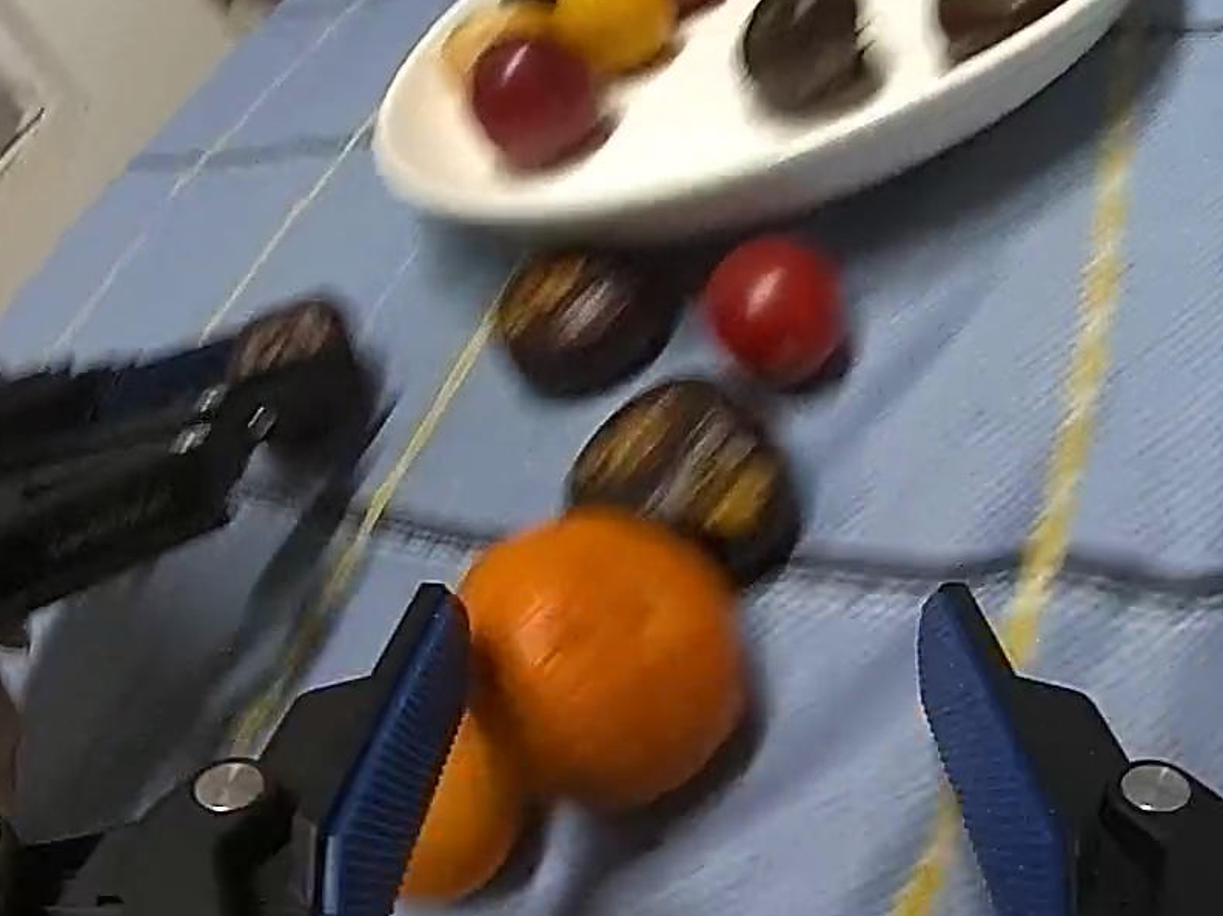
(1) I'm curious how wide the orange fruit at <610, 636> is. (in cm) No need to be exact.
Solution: ~4 cm
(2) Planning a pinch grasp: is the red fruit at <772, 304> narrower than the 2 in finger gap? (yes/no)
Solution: Yes
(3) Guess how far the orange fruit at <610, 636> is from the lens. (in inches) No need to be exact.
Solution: ~5 in
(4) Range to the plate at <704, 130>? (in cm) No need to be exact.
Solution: ~26 cm
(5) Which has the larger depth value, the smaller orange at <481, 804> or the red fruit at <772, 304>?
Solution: The red fruit
